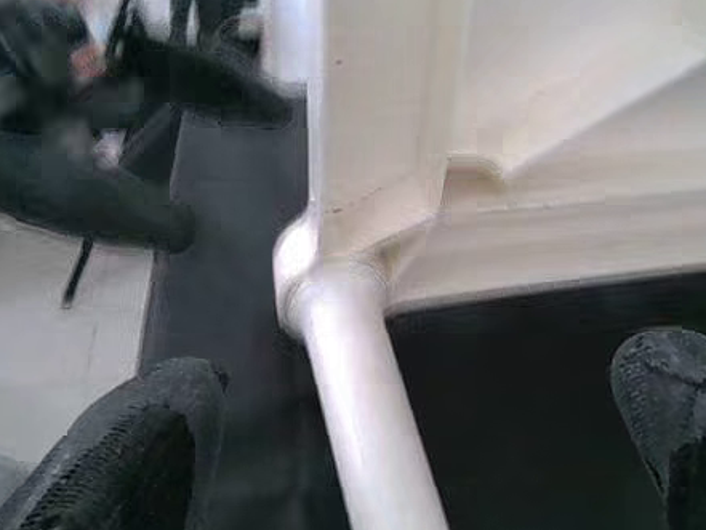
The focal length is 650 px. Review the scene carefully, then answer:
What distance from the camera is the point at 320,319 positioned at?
287 millimetres

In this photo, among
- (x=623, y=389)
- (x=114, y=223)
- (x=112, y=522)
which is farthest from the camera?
(x=114, y=223)

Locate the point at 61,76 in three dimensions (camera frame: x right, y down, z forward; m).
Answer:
(-0.097, -0.062, 0.221)

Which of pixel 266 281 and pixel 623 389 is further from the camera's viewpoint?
pixel 266 281

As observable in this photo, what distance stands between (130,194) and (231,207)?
203mm

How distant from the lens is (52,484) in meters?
0.07

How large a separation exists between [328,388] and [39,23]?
0.17 metres

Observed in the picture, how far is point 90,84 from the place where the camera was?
9.16 inches

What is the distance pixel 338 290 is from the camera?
29.5 cm

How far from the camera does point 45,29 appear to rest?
0.709 feet

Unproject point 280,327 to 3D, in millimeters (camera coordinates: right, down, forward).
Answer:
(-36, 32, 328)

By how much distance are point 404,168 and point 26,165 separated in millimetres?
141

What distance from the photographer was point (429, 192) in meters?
0.28

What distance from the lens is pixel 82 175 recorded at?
0.675 feet

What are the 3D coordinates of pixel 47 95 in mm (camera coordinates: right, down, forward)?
(-100, -55, 218)

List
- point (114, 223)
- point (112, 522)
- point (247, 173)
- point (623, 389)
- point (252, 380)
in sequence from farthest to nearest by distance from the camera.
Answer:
point (247, 173), point (252, 380), point (114, 223), point (623, 389), point (112, 522)

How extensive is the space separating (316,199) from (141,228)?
0.300 feet

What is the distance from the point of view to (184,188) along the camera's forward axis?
420 millimetres

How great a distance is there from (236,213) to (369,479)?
218 millimetres

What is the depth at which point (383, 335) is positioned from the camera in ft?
0.94

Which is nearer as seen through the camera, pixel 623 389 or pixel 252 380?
pixel 623 389

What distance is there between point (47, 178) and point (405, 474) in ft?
0.51

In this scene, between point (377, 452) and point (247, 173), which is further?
point (247, 173)
